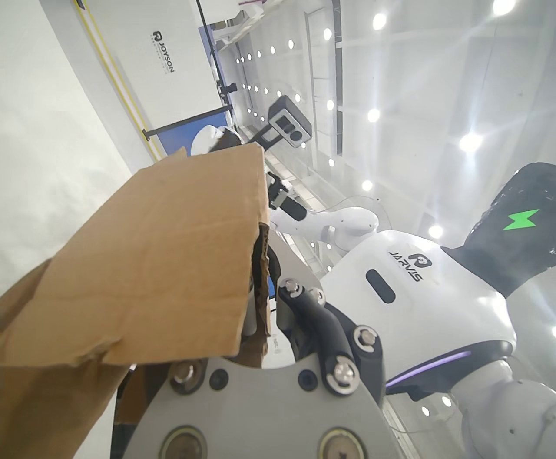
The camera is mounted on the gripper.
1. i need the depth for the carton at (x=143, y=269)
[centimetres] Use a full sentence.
From the lens, the carton at (x=143, y=269) is about 7.0 centimetres away.
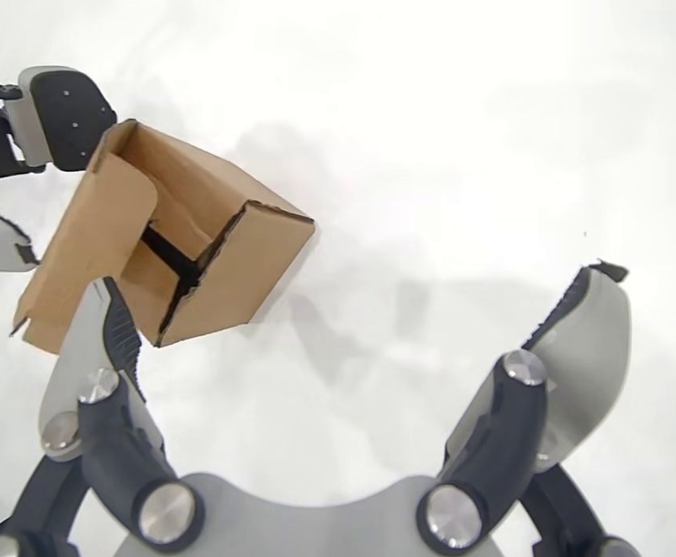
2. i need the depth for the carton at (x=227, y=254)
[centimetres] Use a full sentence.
From the lens, the carton at (x=227, y=254) is about 17.2 centimetres away.
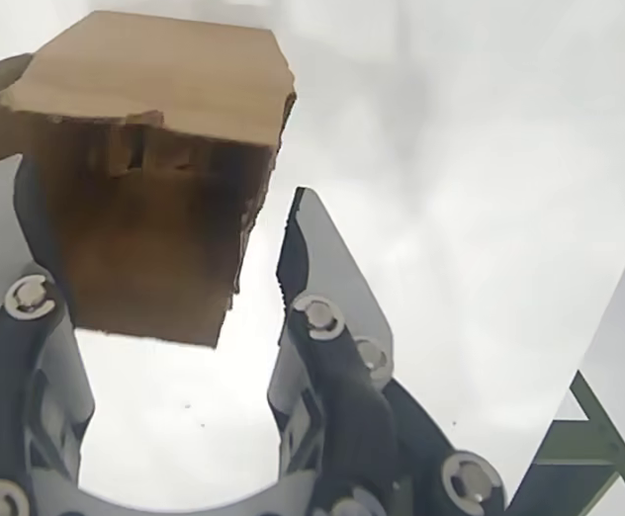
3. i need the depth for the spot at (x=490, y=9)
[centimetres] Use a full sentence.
From the lens, the spot at (x=490, y=9) is about 20.7 centimetres away.
